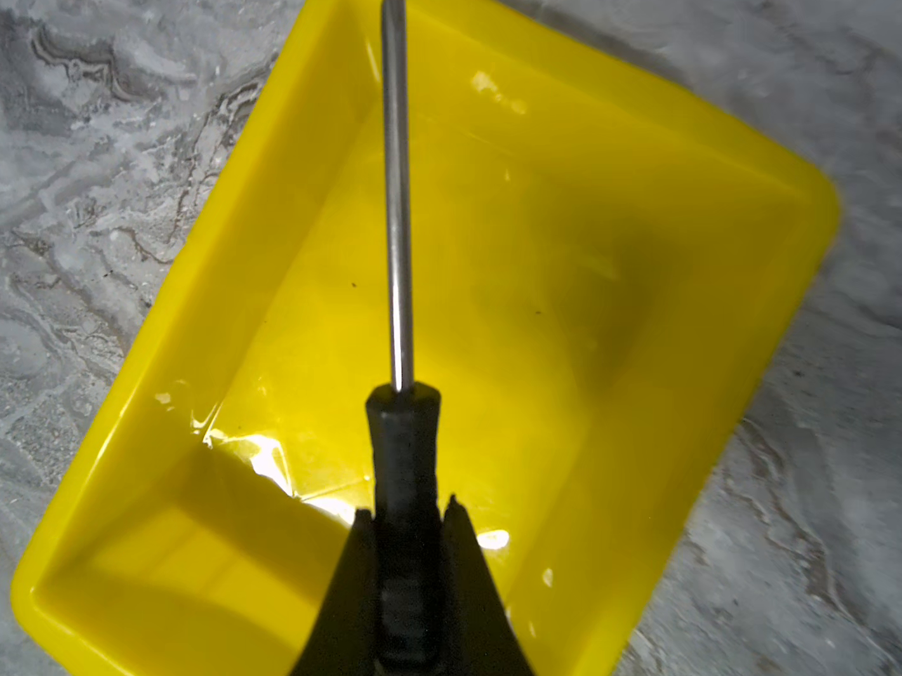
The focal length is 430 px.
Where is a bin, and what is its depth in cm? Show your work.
Position in the image: (234, 236)
Edge pixels: (167, 276), (680, 537)
Apparent span = sqrt((680 - 167)^2 + (537 - 276)^2) = 576 px
Physical span: about 19.3 cm
Depth = focal length * physical span / apparent span = 430 * 19.3 / 576 = 14.4 cm
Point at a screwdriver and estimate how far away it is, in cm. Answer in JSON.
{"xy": [400, 291], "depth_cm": 9.1}
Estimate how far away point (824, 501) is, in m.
0.191
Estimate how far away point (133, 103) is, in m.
0.237
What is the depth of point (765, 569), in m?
0.191
